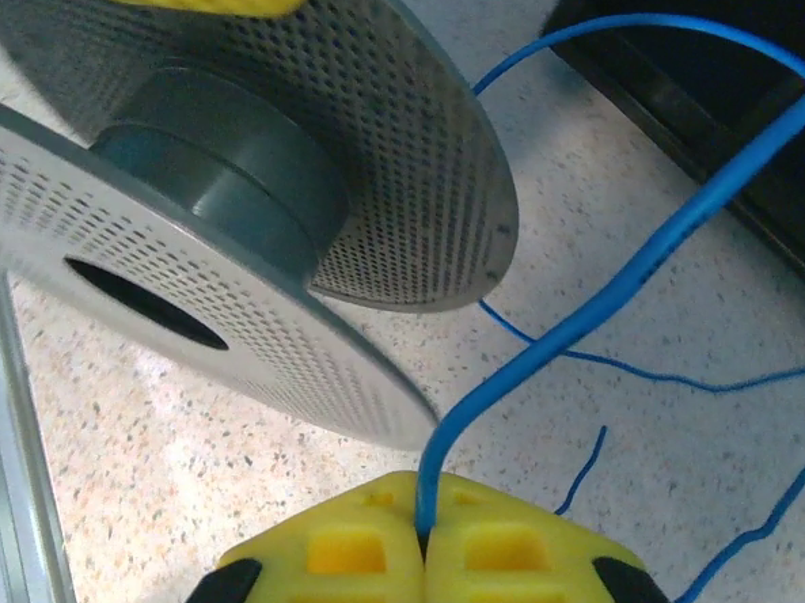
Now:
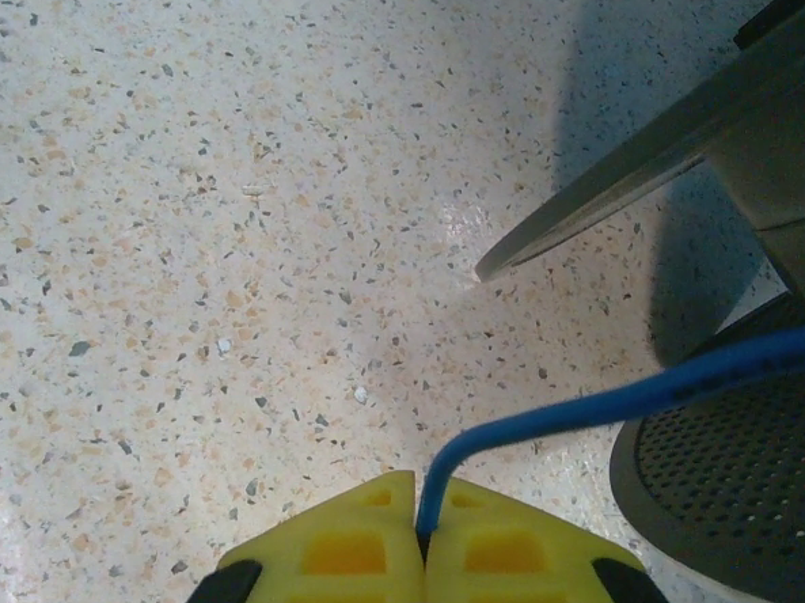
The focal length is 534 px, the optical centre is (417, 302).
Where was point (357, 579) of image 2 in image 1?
on the gripper
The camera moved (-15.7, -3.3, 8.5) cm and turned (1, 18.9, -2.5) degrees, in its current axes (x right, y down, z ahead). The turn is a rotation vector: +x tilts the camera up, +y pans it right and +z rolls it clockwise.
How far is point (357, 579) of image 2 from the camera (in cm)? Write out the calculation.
In image 1: it moves with the camera, so can't triangulate
Depth by eye ≈ 6.0 cm
